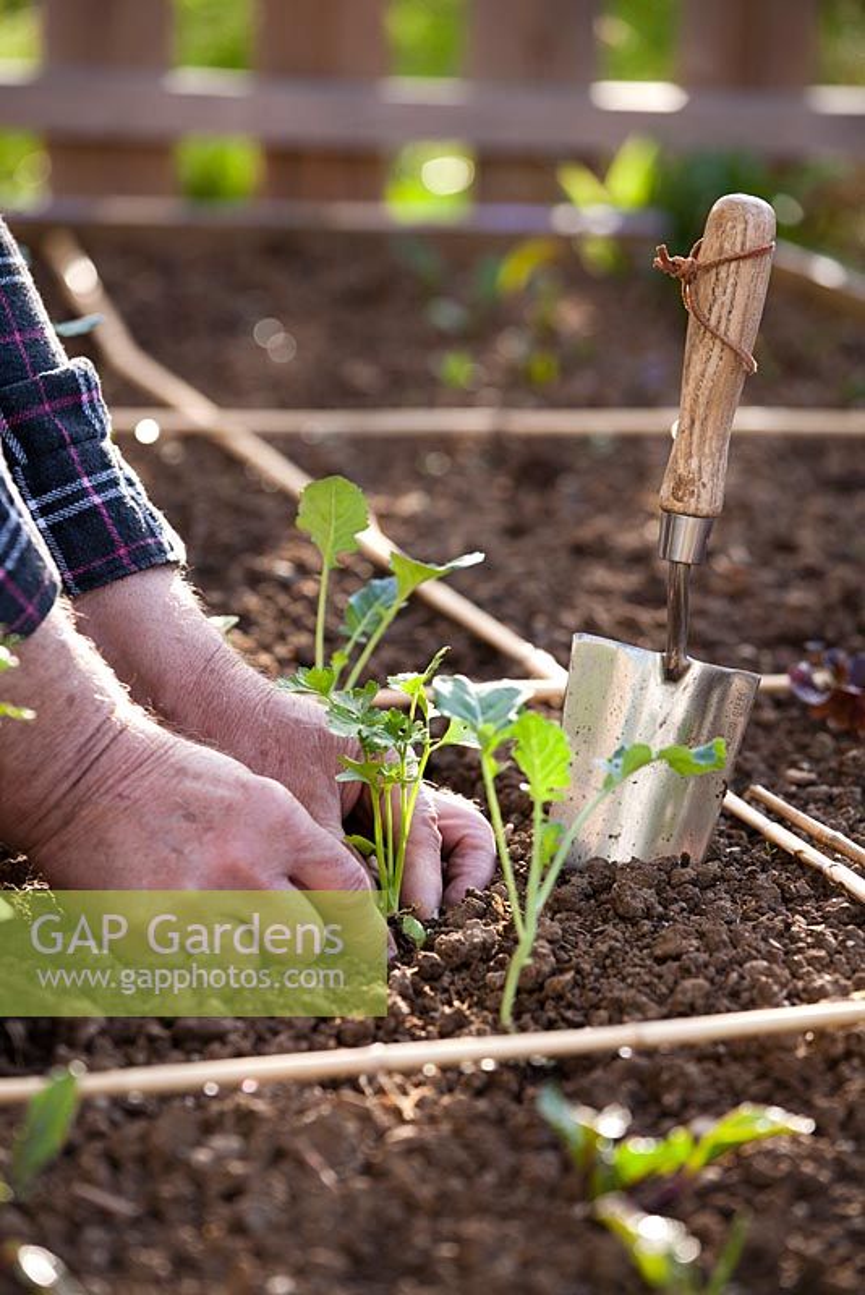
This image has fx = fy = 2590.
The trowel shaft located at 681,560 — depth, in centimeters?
Roughly 101.8 cm
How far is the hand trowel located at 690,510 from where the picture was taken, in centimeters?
Roughly 100.9 cm
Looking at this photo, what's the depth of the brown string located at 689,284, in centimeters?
Roughly 98.4 cm
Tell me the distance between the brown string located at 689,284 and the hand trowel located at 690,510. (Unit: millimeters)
Roughly 88 mm
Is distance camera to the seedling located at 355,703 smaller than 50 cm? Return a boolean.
False
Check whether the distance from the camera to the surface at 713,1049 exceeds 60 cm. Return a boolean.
True
